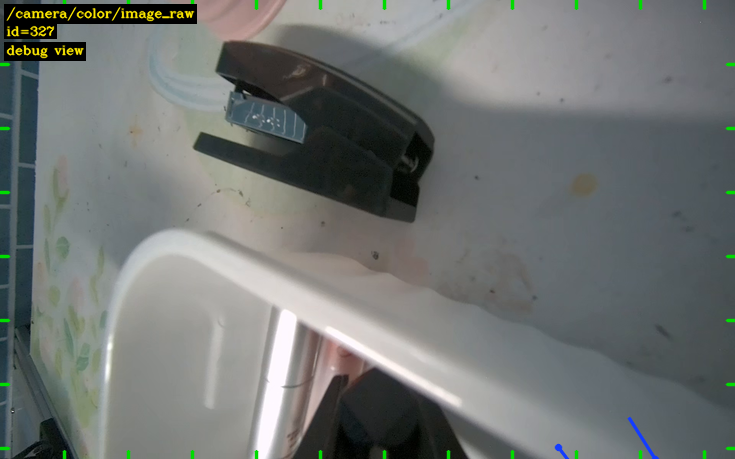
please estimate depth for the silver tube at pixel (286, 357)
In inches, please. 4.2 in
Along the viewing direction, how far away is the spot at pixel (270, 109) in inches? 3.9 in
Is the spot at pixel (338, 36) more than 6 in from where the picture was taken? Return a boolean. false
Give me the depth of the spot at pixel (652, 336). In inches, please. 2.8 in
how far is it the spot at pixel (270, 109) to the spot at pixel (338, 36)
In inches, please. 1.9 in
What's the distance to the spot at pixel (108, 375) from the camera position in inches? 3.1 in
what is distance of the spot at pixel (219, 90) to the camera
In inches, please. 6.3 in
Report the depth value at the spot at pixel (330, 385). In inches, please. 3.4 in
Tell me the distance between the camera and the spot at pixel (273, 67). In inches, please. 3.8 in
